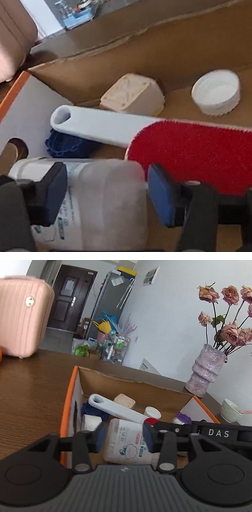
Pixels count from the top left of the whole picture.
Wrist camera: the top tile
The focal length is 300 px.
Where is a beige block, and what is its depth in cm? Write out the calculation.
Position in the image: (133, 95)
Edges: (107, 90), (164, 98)
Apparent size = sqrt((164 - 107)^2 + (98 - 90)^2) = 58 px
Real size ≈ 5.2 cm
Depth = focal length * real size / apparent size = 300 * 5.2 / 58 = 26.9 cm
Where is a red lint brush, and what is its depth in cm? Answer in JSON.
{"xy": [223, 162], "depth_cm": 15.9}
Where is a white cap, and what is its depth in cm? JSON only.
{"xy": [216, 91], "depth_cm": 22.6}
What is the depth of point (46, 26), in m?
2.82
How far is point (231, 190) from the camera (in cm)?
14.7
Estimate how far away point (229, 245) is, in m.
0.13
